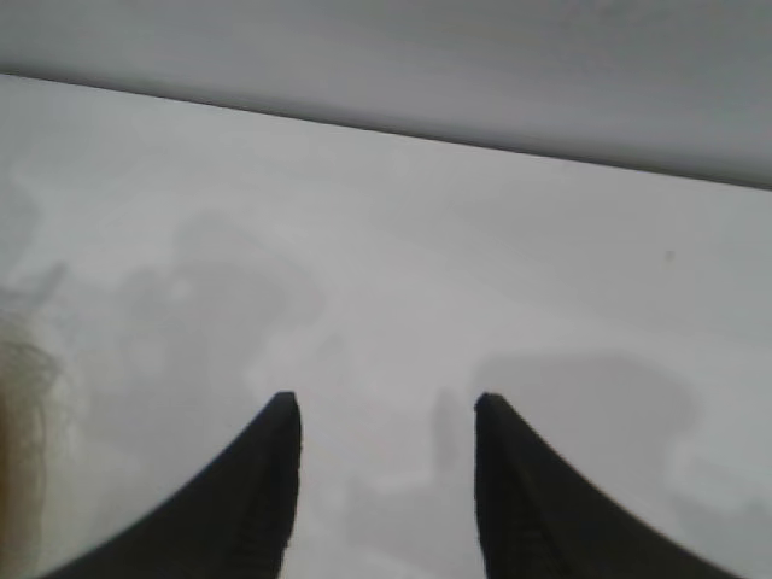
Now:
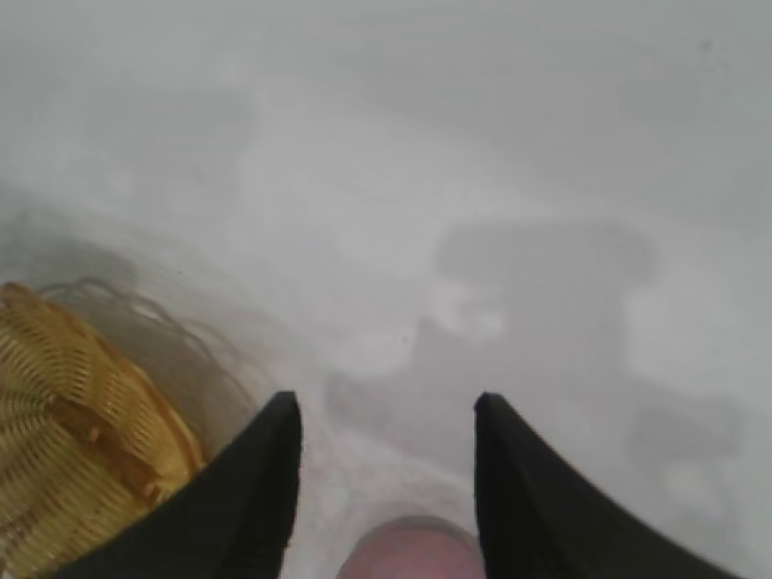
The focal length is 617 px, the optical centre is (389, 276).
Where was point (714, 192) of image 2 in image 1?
[704, 401]
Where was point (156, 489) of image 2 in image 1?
out of view
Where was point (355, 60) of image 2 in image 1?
[341, 293]
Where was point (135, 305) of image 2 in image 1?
hidden
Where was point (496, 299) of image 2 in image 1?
hidden
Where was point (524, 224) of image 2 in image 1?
hidden
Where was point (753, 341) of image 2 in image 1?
out of view
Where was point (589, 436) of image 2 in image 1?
out of view
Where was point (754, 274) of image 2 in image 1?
out of view
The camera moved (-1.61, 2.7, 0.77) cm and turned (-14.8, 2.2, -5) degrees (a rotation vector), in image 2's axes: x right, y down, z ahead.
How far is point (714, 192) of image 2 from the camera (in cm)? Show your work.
In image 1: (704, 401)
Lens distortion: small
Without the rotation = (704, 401) rotated by (14.8, -2.2, 5) degrees = (663, 264)
Disparity in y = 264 − 192 = 72 px
Pixels from centre = 264 − 276 = -12 px
Depth = (focal length × move down − pixels from centre × move ahead) / disparity = (617 × 2.7 − (-12) × 0.77) / 72 = (1665.9 − (-9.24)) / 72 = 1675.14 / 72 = 23.3 cm
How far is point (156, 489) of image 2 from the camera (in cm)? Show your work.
In image 1: out of view, so can't triangulate
Depth ≈ 26.6 cm
